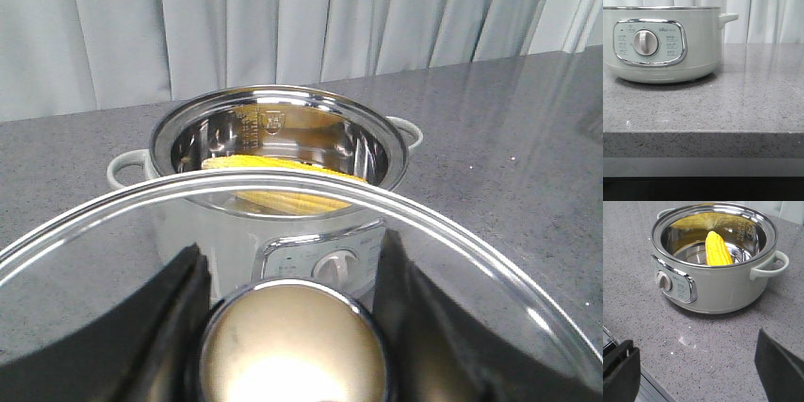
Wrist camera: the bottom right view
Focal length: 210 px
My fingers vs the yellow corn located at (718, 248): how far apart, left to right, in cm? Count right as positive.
4.9
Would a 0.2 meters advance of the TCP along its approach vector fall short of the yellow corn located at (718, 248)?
yes
